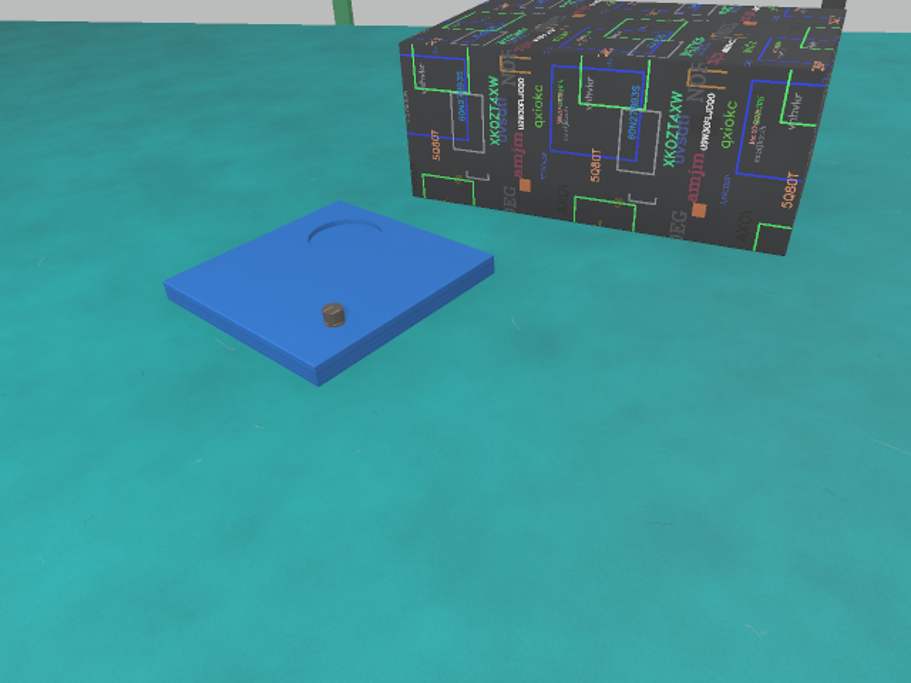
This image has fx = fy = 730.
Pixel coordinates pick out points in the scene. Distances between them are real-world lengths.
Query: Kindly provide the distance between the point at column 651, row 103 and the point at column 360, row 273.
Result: 17 cm.
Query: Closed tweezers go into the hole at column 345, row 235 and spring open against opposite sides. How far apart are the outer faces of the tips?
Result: 4 cm.
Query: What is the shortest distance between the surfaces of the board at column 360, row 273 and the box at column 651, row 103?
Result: 4 cm.
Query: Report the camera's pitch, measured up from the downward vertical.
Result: 55 degrees.
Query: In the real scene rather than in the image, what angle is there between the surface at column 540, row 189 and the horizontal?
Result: 90 degrees.
